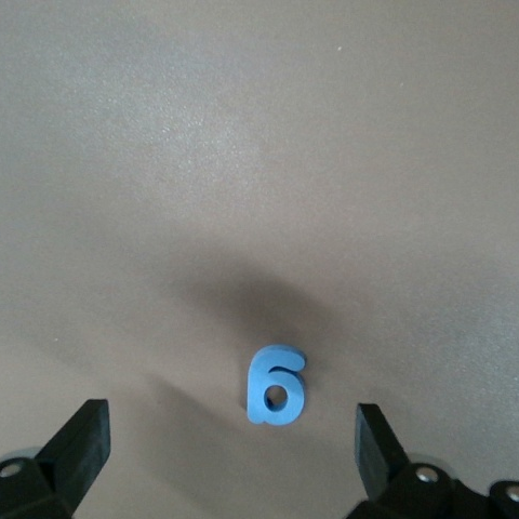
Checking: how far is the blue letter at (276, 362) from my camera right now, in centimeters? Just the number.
17.5
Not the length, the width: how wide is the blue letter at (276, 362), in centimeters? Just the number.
2.3
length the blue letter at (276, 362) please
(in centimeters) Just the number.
3.5
